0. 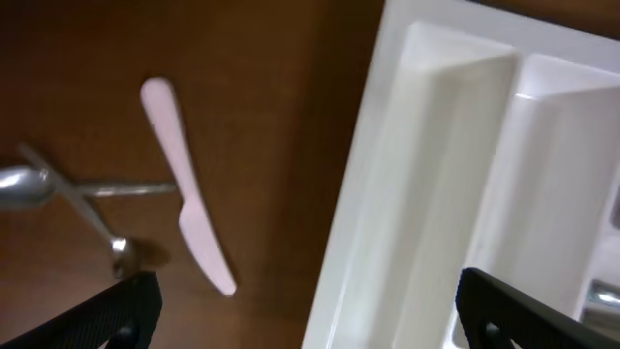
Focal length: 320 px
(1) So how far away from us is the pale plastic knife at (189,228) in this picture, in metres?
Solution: 0.248
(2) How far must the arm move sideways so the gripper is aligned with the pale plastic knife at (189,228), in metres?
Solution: left: 0.096
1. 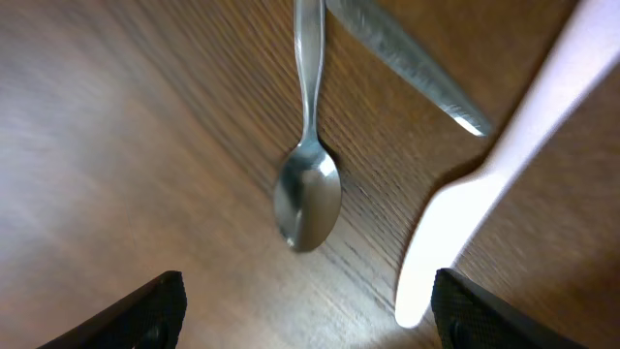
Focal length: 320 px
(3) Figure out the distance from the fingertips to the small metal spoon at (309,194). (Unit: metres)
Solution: 0.044
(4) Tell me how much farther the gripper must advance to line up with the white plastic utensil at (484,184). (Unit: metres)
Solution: 0.039
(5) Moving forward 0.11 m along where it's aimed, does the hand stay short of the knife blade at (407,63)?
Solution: no
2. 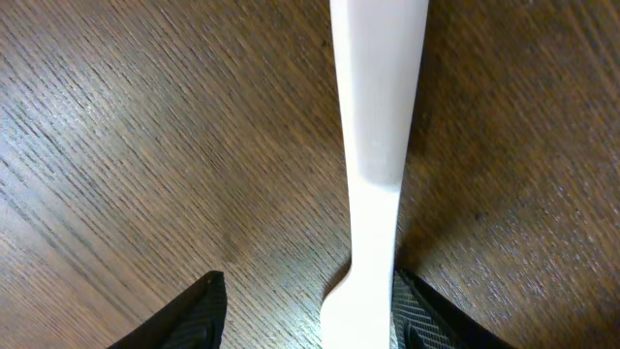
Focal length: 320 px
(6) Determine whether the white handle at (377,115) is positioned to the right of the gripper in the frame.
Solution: yes
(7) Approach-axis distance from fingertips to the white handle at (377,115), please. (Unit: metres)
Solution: 0.005
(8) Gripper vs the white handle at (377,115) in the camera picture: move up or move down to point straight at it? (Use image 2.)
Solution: up
